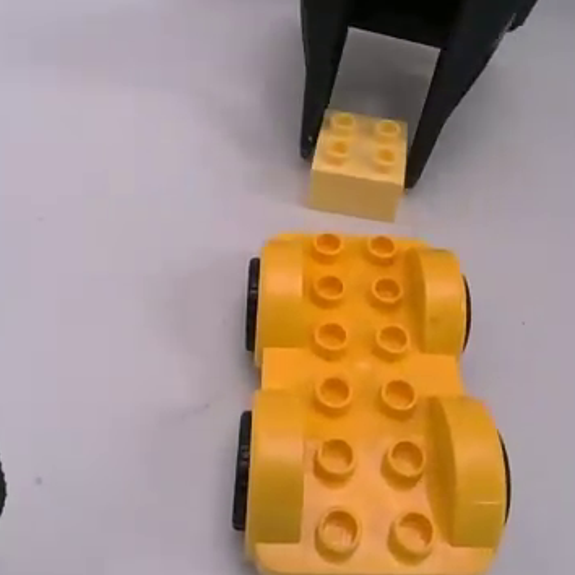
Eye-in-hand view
Operator: If you cut the photo vertically between the black wheel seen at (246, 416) and the small yellow block seen at (358, 176), would the small yellow block seen at (358, 176) be on the right-hand piece?
Options: no | yes
Robot: yes
Operator: Going sideways from the right border of the picture to the black wheel, would the path cross the small yellow block seen at (358, 176)'s horizontal position?
Options: yes | no
Robot: yes
Operator: If detections are sorted by top-left-origin y in descending order, which comes first, the small yellow block seen at (358, 176) or the black wheel?
Options: the black wheel | the small yellow block
Robot: the black wheel
Operator: After applying np.flipud to the image, which would appear lower, the small yellow block seen at (358, 176) or the black wheel?
Options: the small yellow block | the black wheel
Robot: the small yellow block
